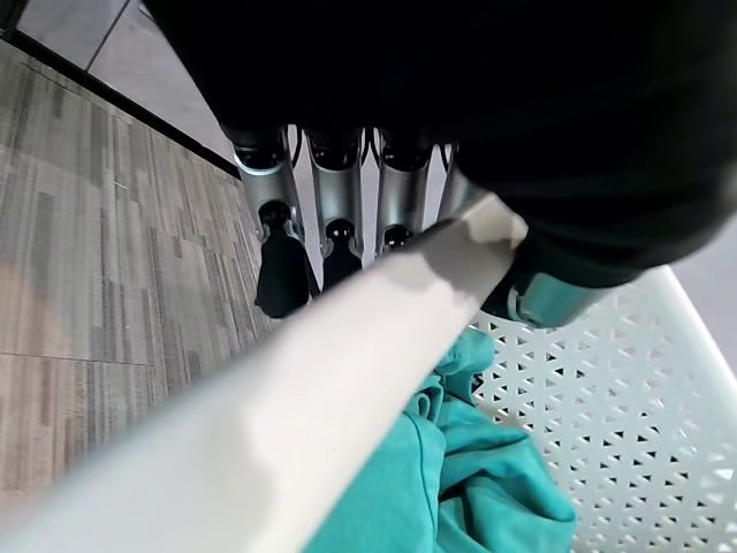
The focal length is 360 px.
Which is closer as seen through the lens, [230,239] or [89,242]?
[89,242]

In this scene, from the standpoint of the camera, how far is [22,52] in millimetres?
959

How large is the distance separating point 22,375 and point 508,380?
75.7 centimetres

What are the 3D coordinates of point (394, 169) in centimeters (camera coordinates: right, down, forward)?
(0.5, -3.8, 10.8)

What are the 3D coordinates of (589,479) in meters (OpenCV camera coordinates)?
(0.135, 0.117, 0.230)

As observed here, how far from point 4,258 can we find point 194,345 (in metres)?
0.377

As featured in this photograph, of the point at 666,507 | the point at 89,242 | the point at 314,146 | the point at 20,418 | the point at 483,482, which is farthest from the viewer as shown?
the point at 89,242

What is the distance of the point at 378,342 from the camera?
65 mm

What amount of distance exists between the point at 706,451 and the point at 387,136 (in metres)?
0.247

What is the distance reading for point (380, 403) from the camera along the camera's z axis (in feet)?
0.198

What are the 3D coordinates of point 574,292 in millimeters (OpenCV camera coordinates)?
(48, -1, 87)

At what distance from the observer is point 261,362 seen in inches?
2.37

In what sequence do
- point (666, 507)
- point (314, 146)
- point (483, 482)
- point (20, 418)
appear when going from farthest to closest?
point (20, 418), point (666, 507), point (483, 482), point (314, 146)

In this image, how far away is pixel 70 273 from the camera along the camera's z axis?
2.443 feet

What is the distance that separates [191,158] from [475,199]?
148.9 cm

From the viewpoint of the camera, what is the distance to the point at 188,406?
5.5cm

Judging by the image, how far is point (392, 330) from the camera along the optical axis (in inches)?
2.65

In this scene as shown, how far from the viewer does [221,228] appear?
4.026ft

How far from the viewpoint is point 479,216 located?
10.6 cm

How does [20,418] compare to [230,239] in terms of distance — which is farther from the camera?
[230,239]

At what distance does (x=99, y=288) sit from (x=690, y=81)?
0.966 metres

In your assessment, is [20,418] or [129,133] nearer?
[20,418]

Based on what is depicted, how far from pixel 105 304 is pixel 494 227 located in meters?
0.898
